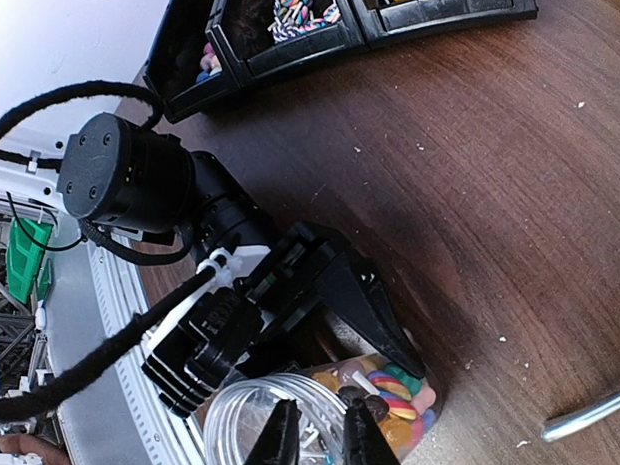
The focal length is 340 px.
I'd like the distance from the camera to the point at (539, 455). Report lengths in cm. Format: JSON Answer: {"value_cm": 13.5}
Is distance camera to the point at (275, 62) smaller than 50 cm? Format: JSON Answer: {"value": true}
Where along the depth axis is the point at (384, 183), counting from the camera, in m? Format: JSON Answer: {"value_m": 0.223}
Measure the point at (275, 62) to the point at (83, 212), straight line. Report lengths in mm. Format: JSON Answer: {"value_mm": 190}
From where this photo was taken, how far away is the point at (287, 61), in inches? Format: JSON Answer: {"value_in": 9.8}
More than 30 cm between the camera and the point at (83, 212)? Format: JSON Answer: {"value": false}
